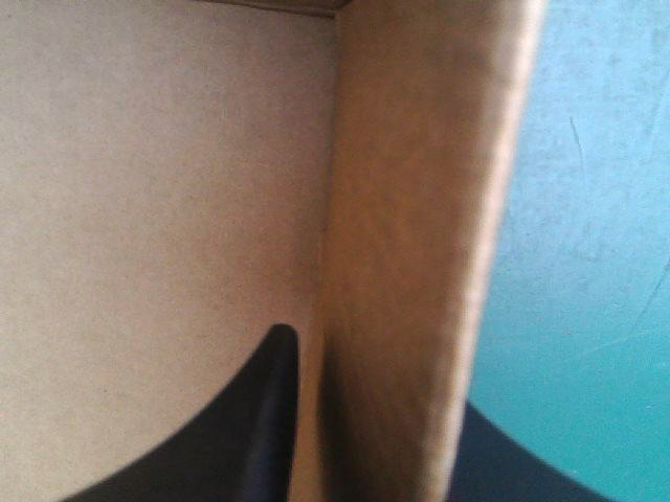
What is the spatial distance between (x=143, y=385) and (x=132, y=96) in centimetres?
8.6

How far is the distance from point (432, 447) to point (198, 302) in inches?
3.88

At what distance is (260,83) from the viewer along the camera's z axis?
0.14 metres

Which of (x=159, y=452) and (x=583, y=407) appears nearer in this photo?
(x=159, y=452)

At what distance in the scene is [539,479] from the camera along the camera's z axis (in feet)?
0.21

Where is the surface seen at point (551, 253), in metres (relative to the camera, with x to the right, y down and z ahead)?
(0.067, 0.008, 0.160)

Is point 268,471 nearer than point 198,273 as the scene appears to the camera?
Yes

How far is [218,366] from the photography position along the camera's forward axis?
0.522 feet

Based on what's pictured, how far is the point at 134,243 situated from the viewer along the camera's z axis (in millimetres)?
149

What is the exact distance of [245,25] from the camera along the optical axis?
0.14 metres

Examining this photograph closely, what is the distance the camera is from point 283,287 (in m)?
0.16

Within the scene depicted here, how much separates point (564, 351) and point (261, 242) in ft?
0.34

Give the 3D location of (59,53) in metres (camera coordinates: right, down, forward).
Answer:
(-0.072, -0.045, 0.136)

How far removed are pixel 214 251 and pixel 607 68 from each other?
12.3 cm

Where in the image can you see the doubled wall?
(408,261)

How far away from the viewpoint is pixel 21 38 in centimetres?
13.5

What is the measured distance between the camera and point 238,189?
14.7 centimetres

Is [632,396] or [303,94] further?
[632,396]
